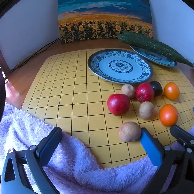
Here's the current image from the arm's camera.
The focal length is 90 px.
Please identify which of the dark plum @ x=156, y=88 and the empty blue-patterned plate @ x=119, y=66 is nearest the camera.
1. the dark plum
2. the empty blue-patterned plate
1
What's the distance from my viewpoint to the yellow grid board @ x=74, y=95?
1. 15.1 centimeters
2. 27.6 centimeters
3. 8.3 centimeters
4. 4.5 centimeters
1
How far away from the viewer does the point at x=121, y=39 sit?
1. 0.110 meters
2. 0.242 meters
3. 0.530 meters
2
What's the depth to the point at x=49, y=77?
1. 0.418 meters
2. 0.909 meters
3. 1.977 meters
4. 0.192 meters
4
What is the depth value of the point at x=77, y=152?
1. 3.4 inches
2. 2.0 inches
1
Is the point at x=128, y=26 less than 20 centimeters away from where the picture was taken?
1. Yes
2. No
2
